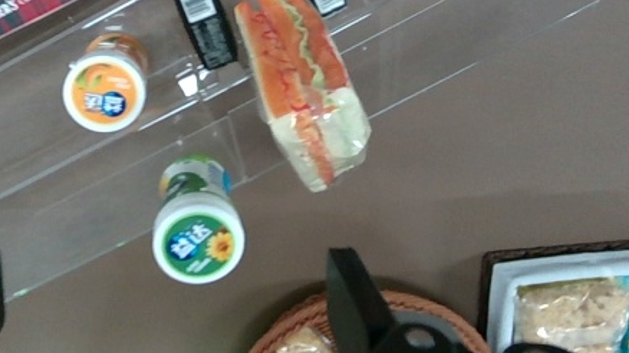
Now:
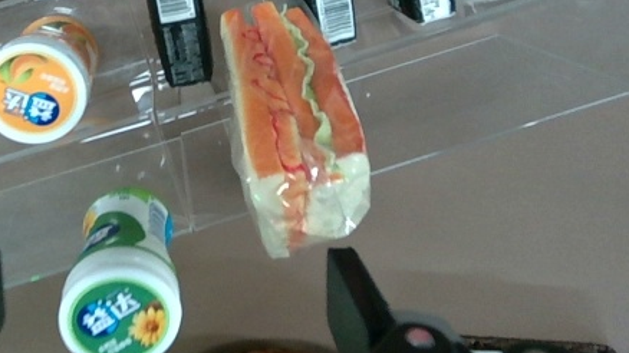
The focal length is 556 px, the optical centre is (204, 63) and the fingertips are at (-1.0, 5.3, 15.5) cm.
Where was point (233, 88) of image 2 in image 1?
[250, 60]
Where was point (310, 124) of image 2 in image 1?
[308, 74]
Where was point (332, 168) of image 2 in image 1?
[327, 102]
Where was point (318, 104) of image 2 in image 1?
[312, 59]
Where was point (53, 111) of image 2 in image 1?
[122, 104]
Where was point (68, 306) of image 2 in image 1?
[159, 239]
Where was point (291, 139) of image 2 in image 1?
[296, 88]
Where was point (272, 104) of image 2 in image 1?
[279, 66]
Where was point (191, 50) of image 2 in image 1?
[218, 39]
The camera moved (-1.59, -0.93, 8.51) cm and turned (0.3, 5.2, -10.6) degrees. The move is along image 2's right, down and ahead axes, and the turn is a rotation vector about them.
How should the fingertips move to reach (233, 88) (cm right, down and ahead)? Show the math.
In image 1: (250, 60)
Lens distortion: small
Corrected for the turn = (250, 60) rotated by (-0.3, -5.2, 10.6) degrees = (199, 67)
Disparity in x = 199 − 233 = -34 px
Pixels from centre = 199 − 204 = -5 px
Depth = (focal length × move right − pixels from centre × move ahead) / disparity = (556 × (-1.59) − (-5) × 8.51) / (-34) = (-884.04 − (-42.55)) / (-34) = -841.49 / (-34) = 24.7 cm
Right of the camera = (x − centre x) × depth / focal length = (233 − 204) × 24.7 / 556 = 1.3 cm
Down from the camera = (y − centre y) × depth / focal length = (88 − 63) × 24.7 / 556 = 1.1 cm
Offset = (right, down, depth) − fingertips = (1.3, 1.1, 24.7) − (-1.0, 5.3, 15.5) = (2.3, -4.2, 9.2) cm
Between the fingers? no
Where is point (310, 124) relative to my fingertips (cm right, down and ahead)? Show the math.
In image 1: (308, 74)
Lens distortion: small
Corrected for the turn = (308, 74) rotated by (-0.3, -5.2, 10.6) degrees = (253, 91)
Disparity in x = 253 − 310 = -57 px
Pixels from centre = 253 − 204 = 49 px
Depth = (focal length × move right − pixels from centre × move ahead) / disparity = (556 × (-1.59) − 49 × 8.51) / (-57) = (-884.04 − 416.99) / (-57) = -1301.03 / (-57) = 22.8 cm
Right of the camera = (x − centre x) × depth / focal length = (310 − 204) × 22.8 / 556 = 4.3 cm
Down from the camera = (y − centre y) × depth / focal length = (124 − 63) × 22.8 / 556 = 2.5 cm
Offset = (right, down, depth) − fingertips = (4.3, 2.5, 22.8) − (-1.0, 5.3, 15.5) = (5.3, -2.8, 7.3) cm
Between the fingers? no
